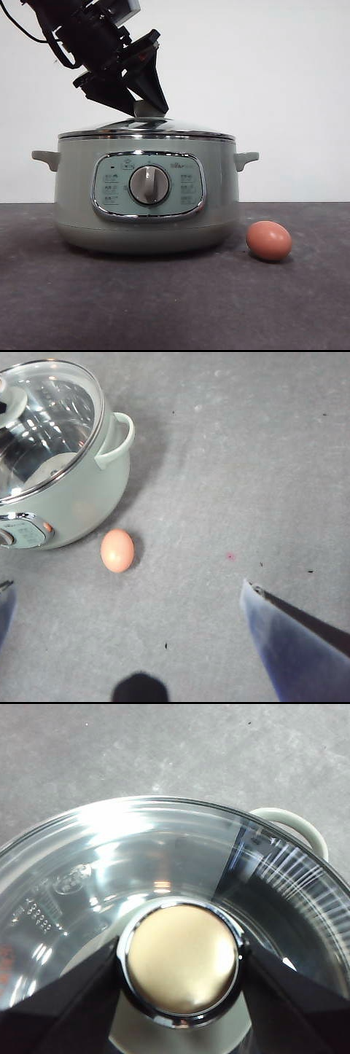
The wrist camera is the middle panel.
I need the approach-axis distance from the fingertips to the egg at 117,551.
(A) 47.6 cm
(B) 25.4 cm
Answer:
(B)
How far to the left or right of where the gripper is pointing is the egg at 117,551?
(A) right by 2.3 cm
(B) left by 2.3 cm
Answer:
(B)
